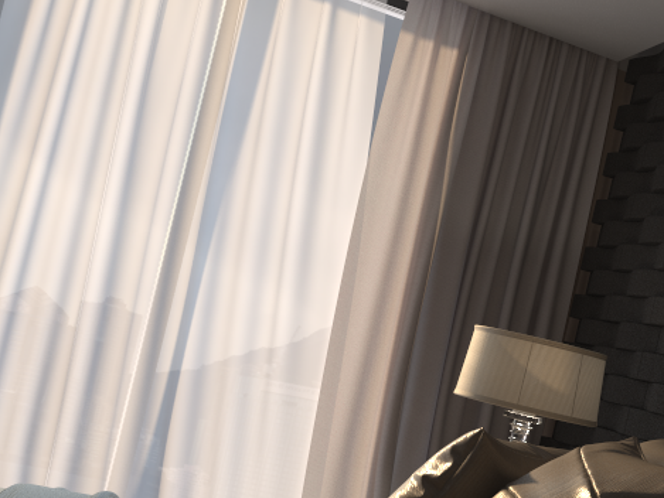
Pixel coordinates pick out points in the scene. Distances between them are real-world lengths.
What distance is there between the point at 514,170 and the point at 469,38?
0.56 metres

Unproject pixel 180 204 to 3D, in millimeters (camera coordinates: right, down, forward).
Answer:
(-547, -160, 4672)

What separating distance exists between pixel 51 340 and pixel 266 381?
0.81 meters

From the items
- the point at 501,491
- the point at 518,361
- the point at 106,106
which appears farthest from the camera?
the point at 106,106

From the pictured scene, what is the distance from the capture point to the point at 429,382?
490cm

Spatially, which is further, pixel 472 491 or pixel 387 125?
pixel 387 125

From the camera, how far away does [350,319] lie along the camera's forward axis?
486 cm

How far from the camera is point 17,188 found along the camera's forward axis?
14.6 feet

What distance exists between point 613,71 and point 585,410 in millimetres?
1995

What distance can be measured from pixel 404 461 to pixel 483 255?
2.95 feet

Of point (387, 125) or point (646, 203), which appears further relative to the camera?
point (387, 125)

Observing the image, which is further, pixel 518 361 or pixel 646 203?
pixel 646 203

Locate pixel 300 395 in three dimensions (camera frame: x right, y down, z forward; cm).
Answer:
(-12, 57, 483)

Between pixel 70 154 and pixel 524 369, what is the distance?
1.84 m

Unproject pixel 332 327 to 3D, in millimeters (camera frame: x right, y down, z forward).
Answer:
(3, 306, 4853)

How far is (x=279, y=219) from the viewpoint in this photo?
4768 millimetres

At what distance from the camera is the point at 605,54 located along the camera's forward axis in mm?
5157

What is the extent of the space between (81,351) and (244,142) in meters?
0.97

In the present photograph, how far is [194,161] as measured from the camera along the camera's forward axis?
4.66 metres

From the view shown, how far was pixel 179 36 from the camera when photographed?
4626 millimetres

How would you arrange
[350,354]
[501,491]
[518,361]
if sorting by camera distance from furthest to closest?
1. [350,354]
2. [518,361]
3. [501,491]

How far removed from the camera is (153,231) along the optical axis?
469 centimetres

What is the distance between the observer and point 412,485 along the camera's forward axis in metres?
2.65
